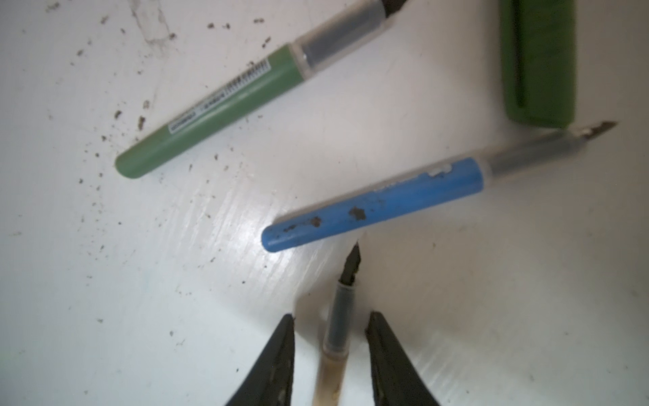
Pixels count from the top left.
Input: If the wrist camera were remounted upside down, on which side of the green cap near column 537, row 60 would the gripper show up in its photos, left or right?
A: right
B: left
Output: A
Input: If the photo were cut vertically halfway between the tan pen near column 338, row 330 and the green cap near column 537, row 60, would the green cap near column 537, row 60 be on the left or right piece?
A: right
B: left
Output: A
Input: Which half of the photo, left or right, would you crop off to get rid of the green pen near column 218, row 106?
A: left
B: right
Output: A
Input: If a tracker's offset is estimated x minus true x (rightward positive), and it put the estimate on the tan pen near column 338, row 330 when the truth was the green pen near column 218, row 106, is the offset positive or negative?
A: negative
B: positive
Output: B
